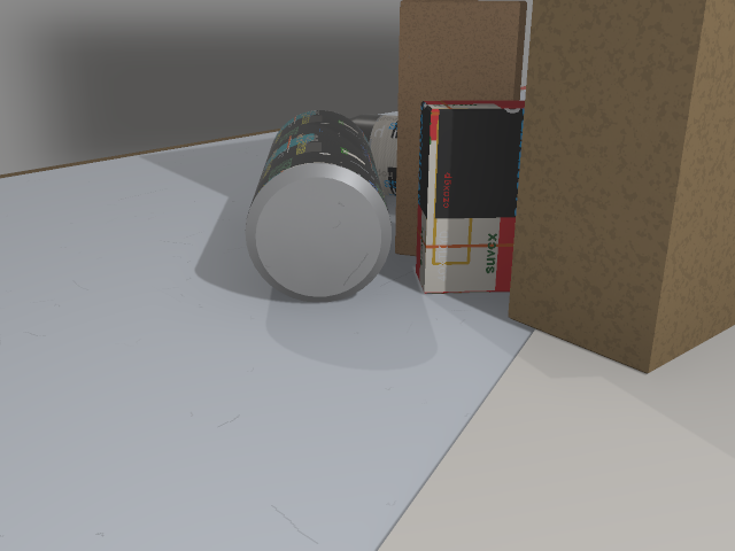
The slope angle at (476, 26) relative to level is 90°.
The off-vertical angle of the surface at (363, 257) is 0°.
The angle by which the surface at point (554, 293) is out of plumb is 0°.
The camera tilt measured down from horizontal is 21°.
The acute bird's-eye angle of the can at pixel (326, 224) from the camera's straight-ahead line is 3°.
